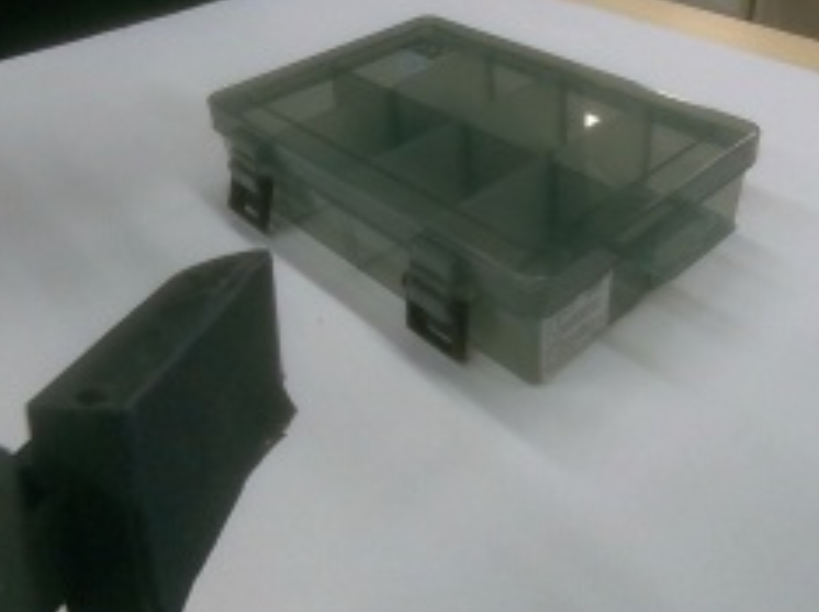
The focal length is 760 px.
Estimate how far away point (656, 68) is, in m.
0.45
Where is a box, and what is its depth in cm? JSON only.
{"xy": [519, 187], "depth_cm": 27.6}
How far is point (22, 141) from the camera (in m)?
0.39
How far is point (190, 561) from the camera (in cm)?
7.3
